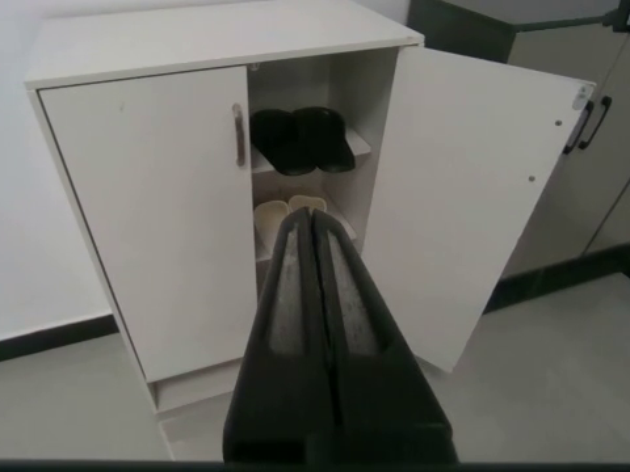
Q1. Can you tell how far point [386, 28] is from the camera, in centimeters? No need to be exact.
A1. 53

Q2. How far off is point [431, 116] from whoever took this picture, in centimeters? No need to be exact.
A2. 55

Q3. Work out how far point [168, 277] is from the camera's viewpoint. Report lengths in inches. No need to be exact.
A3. 23

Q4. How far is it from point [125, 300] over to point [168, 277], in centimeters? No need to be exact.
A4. 7

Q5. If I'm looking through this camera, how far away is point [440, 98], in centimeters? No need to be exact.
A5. 53

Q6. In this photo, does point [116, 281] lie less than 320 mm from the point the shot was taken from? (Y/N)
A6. N

